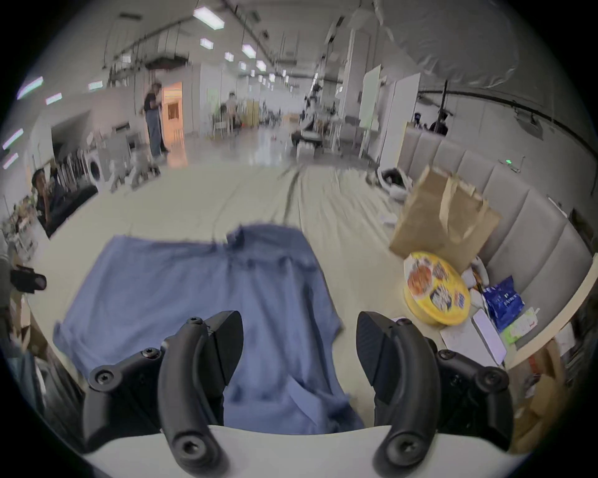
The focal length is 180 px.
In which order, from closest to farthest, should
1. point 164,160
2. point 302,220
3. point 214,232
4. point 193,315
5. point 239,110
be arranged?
point 193,315, point 214,232, point 302,220, point 164,160, point 239,110

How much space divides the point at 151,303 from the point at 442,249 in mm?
656

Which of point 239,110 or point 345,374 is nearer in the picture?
point 345,374

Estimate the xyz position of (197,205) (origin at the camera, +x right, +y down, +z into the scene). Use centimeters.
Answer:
(-34.6, -11.6, 53.7)

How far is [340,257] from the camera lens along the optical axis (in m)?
0.415

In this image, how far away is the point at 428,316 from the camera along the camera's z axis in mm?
264

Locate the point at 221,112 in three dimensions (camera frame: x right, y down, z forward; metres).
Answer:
(-2.565, -4.191, 4.507)

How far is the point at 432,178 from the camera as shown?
287mm

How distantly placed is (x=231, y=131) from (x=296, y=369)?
6394 mm

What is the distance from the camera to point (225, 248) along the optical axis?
38.6 cm

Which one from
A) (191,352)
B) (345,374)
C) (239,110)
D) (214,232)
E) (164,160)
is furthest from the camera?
(239,110)

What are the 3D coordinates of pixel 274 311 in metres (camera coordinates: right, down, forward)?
(-0.043, 0.128, 0.294)

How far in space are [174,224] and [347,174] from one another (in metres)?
0.852

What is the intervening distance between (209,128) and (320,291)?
285.86 inches

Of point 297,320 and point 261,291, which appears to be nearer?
point 297,320

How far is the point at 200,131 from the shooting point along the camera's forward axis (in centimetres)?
520.6

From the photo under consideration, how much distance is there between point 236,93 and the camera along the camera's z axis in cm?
481.3

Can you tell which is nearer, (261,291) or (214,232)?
(261,291)

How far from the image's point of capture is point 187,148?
11.948ft

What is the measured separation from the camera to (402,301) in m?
0.328

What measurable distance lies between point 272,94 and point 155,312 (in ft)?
23.471

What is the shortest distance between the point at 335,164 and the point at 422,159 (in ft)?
8.036

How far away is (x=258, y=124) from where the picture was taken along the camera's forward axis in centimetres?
559.4
